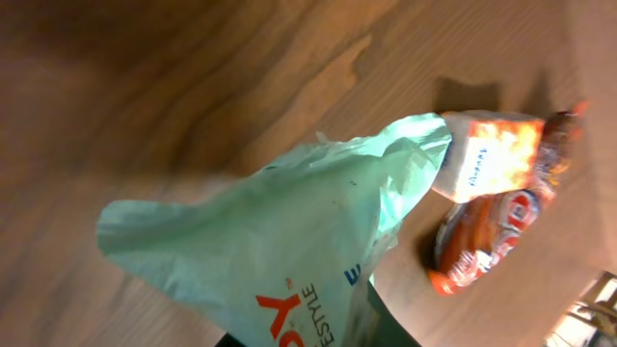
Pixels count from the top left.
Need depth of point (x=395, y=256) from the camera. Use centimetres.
Maybe 23.6 centimetres.

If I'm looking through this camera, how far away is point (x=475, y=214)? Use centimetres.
About 24.6 centimetres.

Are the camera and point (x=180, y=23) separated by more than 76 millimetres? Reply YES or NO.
YES

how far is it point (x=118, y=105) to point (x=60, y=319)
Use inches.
Approximately 4.2 inches.

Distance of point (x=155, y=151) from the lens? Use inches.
Looks like 5.8 inches.

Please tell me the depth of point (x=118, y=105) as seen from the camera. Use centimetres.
Looks like 13.5 centimetres.

